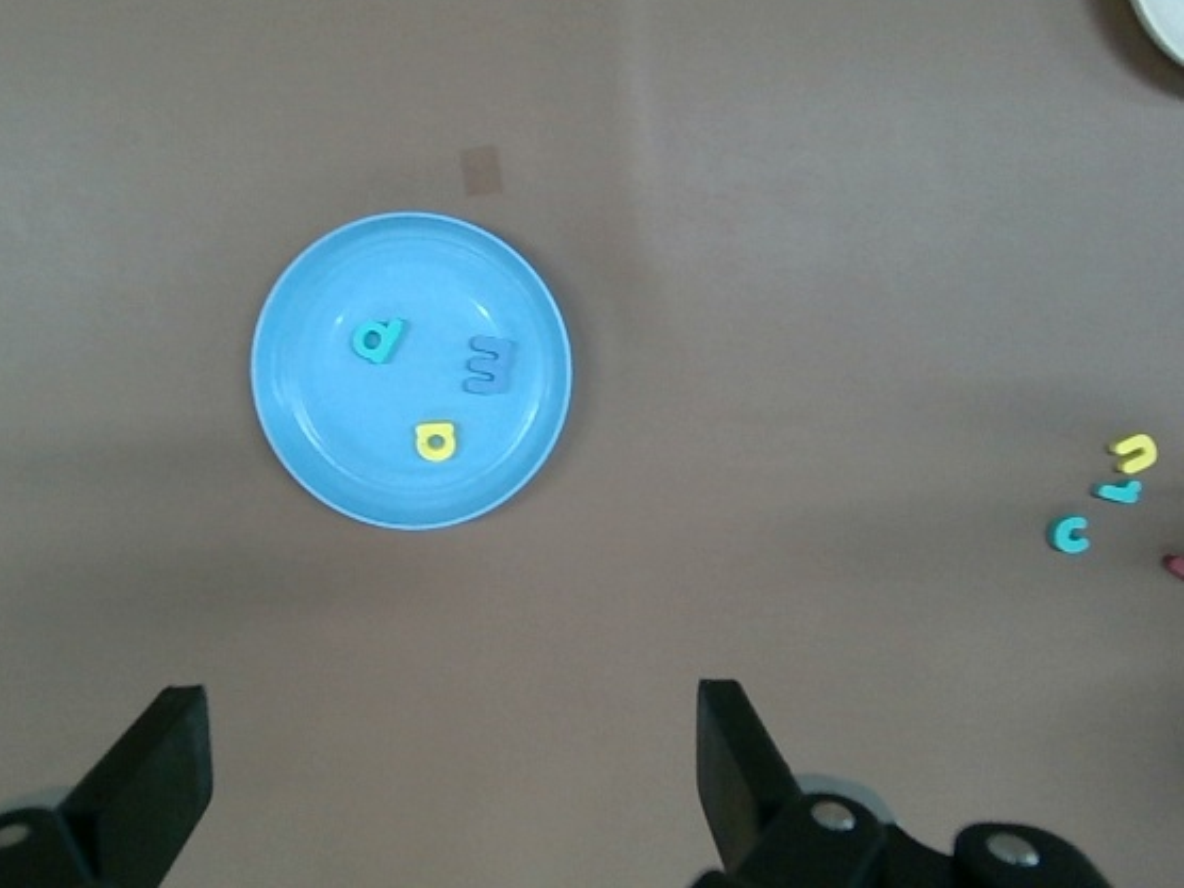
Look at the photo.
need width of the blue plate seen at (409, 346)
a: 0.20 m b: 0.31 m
a
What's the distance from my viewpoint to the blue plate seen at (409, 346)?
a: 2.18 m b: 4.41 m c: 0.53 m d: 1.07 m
c
